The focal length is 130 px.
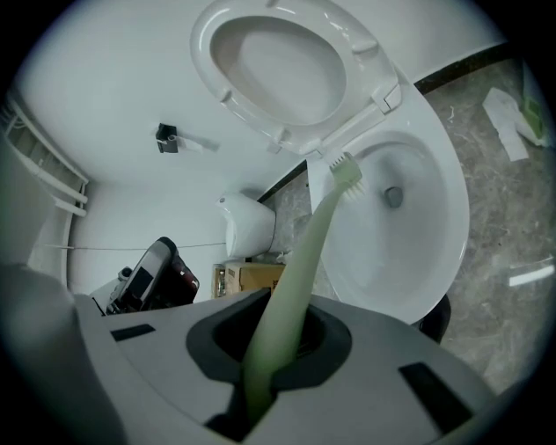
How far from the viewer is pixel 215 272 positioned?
46.74 inches

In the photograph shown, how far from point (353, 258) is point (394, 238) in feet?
0.54

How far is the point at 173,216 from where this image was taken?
4.842ft

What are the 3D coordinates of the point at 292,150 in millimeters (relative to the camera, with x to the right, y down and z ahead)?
(46, -226, 387)

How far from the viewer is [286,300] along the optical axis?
3.08 inches

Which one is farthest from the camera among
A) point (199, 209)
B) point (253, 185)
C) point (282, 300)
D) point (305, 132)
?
point (199, 209)

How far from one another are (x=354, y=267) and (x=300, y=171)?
97.9 cm

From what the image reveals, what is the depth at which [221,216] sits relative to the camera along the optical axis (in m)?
1.79

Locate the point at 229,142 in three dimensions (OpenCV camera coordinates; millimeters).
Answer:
(-339, -558, 816)

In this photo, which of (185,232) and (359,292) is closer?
(359,292)

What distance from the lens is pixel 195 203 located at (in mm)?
1630

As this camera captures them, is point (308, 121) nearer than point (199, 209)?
Yes

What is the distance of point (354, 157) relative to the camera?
342mm

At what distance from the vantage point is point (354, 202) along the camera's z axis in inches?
16.20

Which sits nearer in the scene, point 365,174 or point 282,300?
point 282,300

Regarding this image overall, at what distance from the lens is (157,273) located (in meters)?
0.11

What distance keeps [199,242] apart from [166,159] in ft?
3.58

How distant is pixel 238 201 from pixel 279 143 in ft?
3.01

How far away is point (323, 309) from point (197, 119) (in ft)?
3.25

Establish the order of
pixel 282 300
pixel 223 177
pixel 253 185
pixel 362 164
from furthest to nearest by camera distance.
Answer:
pixel 253 185
pixel 223 177
pixel 362 164
pixel 282 300

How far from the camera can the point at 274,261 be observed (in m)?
1.35

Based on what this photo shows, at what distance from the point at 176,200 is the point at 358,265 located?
79.64 inches

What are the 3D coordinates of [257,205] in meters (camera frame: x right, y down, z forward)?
(-0.209, -0.174, 1.323)
